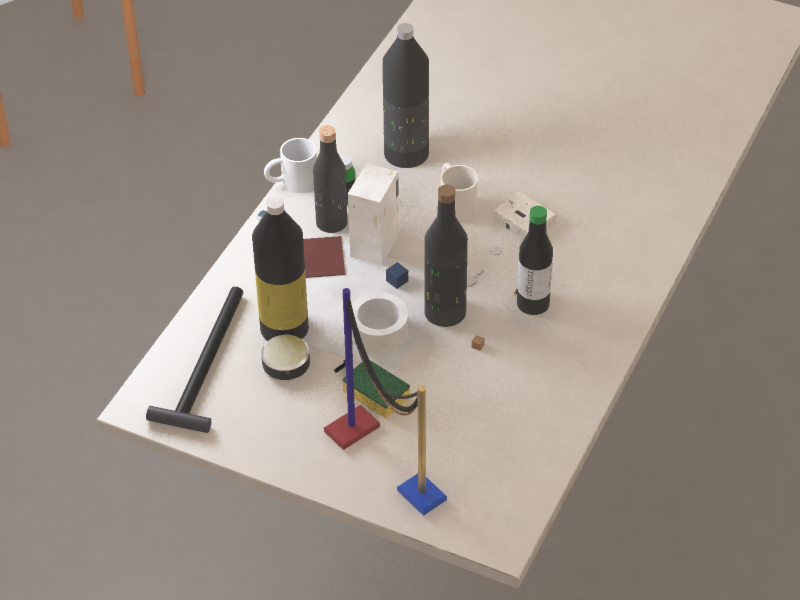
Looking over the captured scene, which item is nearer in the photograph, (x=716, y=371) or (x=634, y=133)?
(x=634, y=133)

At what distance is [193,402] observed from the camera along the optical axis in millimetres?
3438

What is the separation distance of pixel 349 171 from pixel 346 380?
1.882ft

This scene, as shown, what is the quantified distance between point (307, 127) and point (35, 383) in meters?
1.05

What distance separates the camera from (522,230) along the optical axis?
371.4 centimetres

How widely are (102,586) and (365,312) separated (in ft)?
3.16

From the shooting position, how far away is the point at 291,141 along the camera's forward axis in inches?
149.93

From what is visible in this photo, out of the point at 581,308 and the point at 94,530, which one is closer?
the point at 581,308

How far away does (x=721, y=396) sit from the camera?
4456mm

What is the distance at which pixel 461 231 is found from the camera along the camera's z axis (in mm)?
3443

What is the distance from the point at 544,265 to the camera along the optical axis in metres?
3.50

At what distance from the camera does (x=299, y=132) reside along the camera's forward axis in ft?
16.68

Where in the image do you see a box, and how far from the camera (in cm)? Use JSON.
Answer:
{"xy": [519, 214], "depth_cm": 373.7}

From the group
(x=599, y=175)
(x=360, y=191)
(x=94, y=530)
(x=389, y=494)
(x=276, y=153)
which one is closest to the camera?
(x=389, y=494)

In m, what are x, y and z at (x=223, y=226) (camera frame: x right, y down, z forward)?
(-0.432, -0.180, 4.849)

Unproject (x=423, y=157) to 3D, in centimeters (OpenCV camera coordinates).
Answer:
(4.6, -27.8, 386.8)

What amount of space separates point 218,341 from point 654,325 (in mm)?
787

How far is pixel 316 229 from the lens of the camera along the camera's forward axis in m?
3.75
